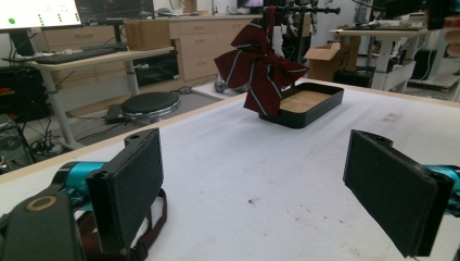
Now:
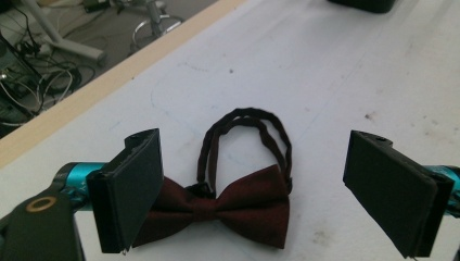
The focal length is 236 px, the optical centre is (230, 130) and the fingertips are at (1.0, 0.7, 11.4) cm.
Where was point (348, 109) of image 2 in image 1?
[237, 194]
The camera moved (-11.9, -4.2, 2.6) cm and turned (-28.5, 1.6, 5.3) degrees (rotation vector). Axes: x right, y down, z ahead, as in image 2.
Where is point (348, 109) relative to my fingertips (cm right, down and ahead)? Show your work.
In image 1: (237, 194)
Lens distortion: small
Without the rotation = (237, 194) rotated by (28.5, -1.6, -5.3) degrees = (231, 74)
Shift in x = 231 − 348 = -117 px
Pixels from centre = 231 − 230 = 1 px
Depth = (focal length × move right − pixels from centre × move ahead) / shift = (236 × (-11.9) − 1 × 2.6) / (-117) = (-2808.4 − 2.6) / (-117) = -2811 / (-117) = 24.0 cm
Right of the camera = (x − centre x) × depth / focal length = (348 − 230) × 24.0 / 236 = 12.0 cm
Down from the camera = (y − centre y) × depth / focal length = (109 − 130) × 24.0 / 236 = -2.1 cm
From the fingertips = (right, down, depth) − fingertips = (12.0, -2.1, 24.0) − (1.0, 0.7, 11.4) = (11.0, -2.8, 12.6) cm
Between the fingers? no
